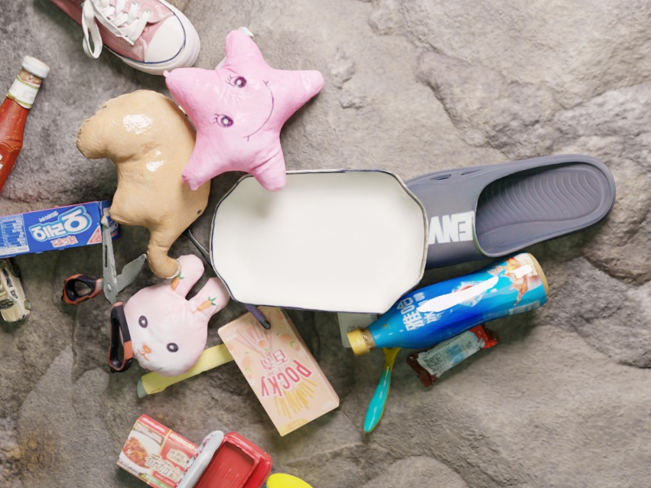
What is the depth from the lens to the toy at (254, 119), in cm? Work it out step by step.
Opposite edges: (242, 28), (242, 171)
Actual size across the line of sight: about 16.5 cm
Apparent size = 171 - 28 = 143 px
Focal length: about 700 px
Distance = focal length * actual size / apparent size = 700 * 16.5 / 143 = 80.8 cm
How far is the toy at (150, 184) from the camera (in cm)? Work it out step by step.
Opposite edges: (99, 108), (178, 273)
Actual size across the line of sight: about 22.0 cm
Apparent size = sqrt((178 - 99)^2 + (273 - 108)^2) = 183 px
Distance = focal length * actual size / apparent size = 700 * 22.0 / 183 = 84.2 cm
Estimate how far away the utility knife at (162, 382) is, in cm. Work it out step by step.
Opposite edges: (136, 389), (229, 351)
Actual size across the line of sight: about 13.1 cm
Apparent size = sqrt((229 - 136)^2 + (389 - 351)^2) = 100 px
Distance = focal length * actual size / apparent size = 700 * 13.1 / 100 = 91.7 cm
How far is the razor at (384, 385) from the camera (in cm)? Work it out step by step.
Opposite edges: (392, 348), (369, 432)
Actual size across the line of sight: about 10.6 cm
Apparent size = sqrt((392 - 369)^2 + (432 - 348)^2) = 87 px
Distance = focal length * actual size / apparent size = 700 * 10.6 / 87 = 85.3 cm
